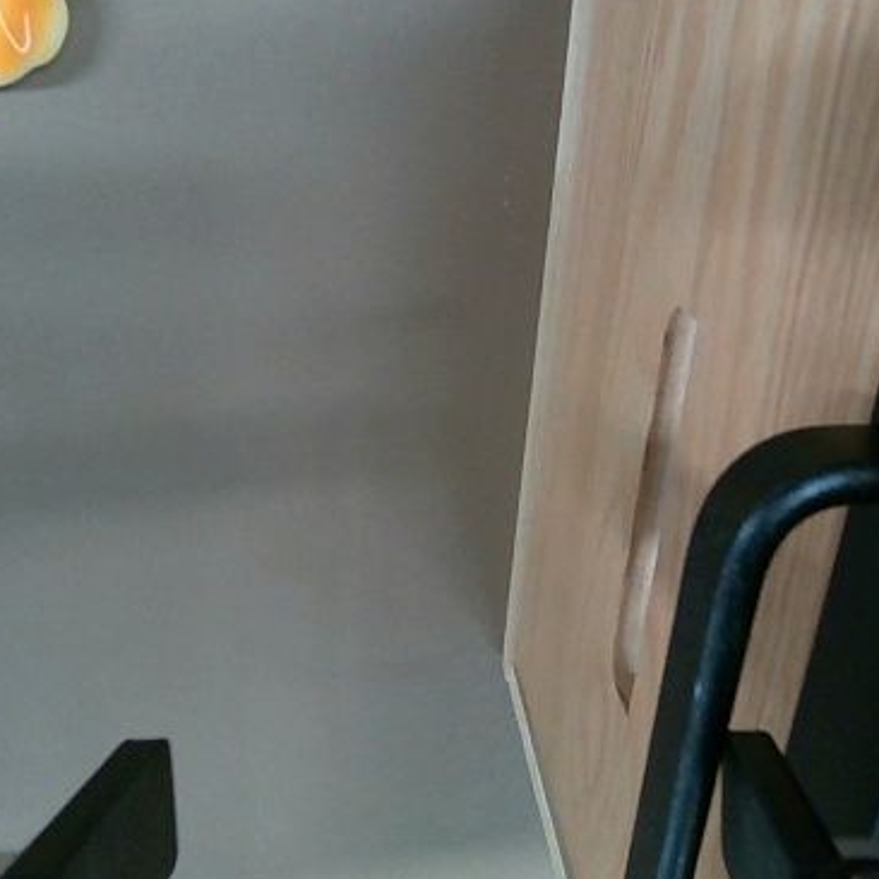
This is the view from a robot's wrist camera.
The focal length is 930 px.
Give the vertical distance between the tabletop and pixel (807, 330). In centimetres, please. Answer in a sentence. Its height is 21.2 centimeters.
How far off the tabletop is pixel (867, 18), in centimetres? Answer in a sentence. Its height is 20.9 centimeters.
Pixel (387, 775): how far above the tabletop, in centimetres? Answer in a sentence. Its height is 0.0 centimeters.
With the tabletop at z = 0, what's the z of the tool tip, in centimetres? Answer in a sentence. The drop is 24.0 centimeters.
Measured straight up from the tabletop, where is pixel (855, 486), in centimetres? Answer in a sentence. It's 26.5 centimeters up.
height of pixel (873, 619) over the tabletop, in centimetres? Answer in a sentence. Its height is 25.8 centimeters.
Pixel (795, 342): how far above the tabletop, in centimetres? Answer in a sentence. It's 20.9 centimeters up.
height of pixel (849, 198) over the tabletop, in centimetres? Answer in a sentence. It's 21.6 centimeters up.
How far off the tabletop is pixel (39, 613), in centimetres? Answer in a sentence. Its height is 0.0 centimeters.
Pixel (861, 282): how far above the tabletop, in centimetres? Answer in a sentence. It's 22.7 centimeters up.
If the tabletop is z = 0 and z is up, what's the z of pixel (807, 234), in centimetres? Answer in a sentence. Its height is 20.4 centimeters.
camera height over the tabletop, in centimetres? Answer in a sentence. The camera is at 37.0 centimeters.
